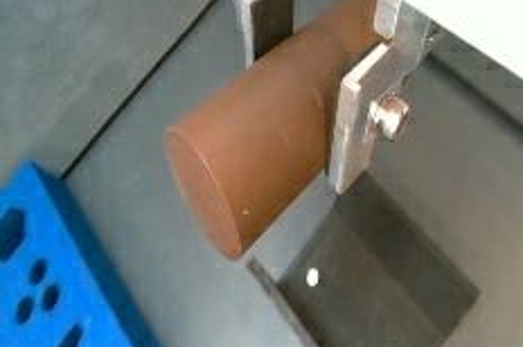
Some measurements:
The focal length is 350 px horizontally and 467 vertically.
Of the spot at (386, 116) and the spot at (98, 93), the spot at (386, 116) is higher.
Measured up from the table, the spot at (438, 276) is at 29 millimetres.
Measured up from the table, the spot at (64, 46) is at 62 millimetres.
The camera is 304 millimetres above the table.
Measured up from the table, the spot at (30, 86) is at 61 millimetres.
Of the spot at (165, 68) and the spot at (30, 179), the spot at (165, 68) is lower.
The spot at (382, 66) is 207 millimetres above the table.
